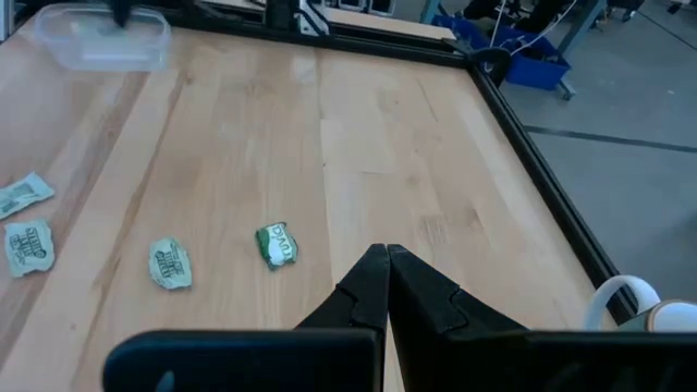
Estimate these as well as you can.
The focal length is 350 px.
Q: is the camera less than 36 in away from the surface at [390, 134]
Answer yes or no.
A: Yes.
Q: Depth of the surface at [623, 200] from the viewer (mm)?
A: 1815 mm.
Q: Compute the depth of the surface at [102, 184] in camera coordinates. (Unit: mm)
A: 348 mm.
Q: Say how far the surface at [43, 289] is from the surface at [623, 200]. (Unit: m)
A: 2.272 m.
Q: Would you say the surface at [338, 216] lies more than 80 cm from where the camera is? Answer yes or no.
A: No.
